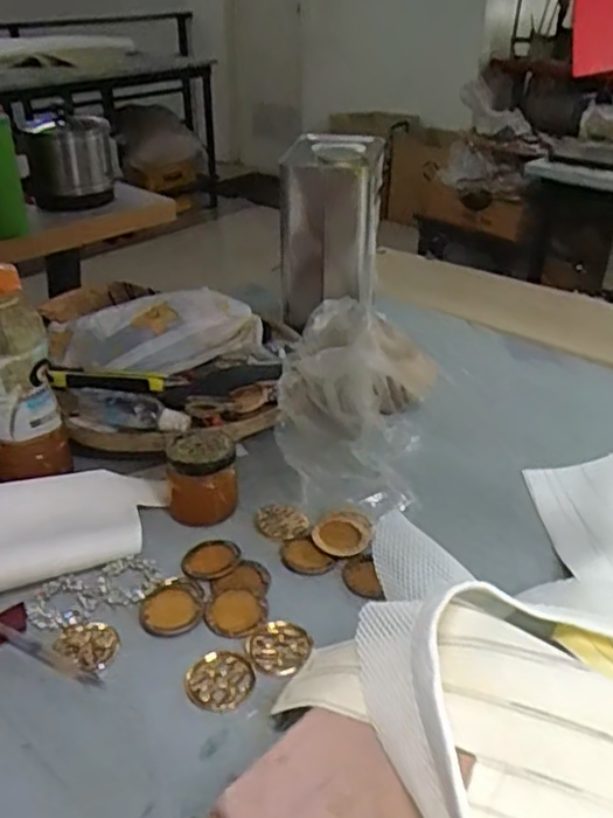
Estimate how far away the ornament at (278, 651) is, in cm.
53.0
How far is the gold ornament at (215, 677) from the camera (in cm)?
50.6
